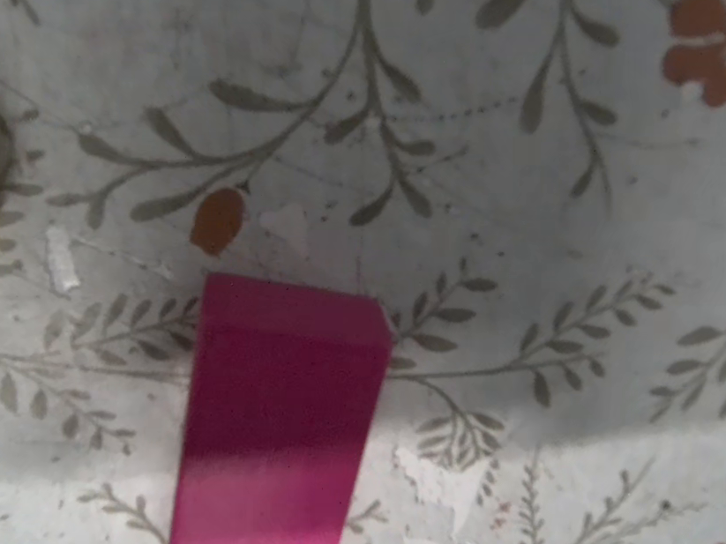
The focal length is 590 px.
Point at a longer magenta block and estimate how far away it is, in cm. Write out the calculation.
Position in the image: (293, 349)
Endpoints: (184, 450), (357, 473)
Apparent size = sqrt((357 - 184)^2 + (473 - 450)^2) = 175 px
True size: about 2.8 cm
Distance from the camera = focal length * true size / apparent size = 590 * 2.8 / 175 = 9.4 cm
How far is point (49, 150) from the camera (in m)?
0.09
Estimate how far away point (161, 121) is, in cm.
8.9
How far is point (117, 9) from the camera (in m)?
0.08
